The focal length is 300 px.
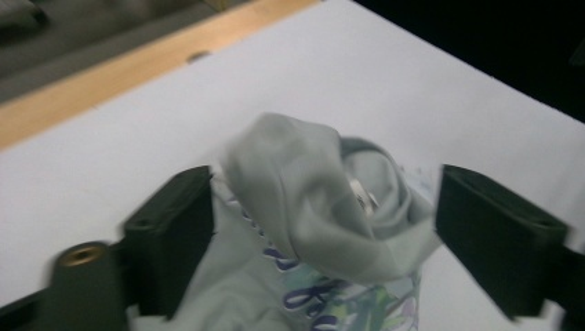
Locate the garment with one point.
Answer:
(311, 200)

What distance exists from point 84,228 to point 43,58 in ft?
4.782

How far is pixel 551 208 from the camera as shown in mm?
277

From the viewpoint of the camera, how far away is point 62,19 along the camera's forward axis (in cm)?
143.9

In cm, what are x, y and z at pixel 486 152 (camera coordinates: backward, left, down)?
(-31.3, -20.4, -1.4)

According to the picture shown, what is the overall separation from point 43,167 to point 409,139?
1.198 feet

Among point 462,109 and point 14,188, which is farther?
point 462,109

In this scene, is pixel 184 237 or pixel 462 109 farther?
pixel 462 109

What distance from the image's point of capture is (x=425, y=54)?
40.7 centimetres

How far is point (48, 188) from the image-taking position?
0.271 metres

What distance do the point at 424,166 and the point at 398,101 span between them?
9.3 centimetres

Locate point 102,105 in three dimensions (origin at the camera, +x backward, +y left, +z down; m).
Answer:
(-0.329, 0.210, -0.067)

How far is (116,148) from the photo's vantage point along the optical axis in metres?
0.298

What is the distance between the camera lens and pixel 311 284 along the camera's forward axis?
226mm

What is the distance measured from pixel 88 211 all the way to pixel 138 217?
24.3 centimetres

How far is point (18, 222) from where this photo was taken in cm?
25.2

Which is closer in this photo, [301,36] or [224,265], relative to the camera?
[224,265]

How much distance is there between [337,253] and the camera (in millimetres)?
172
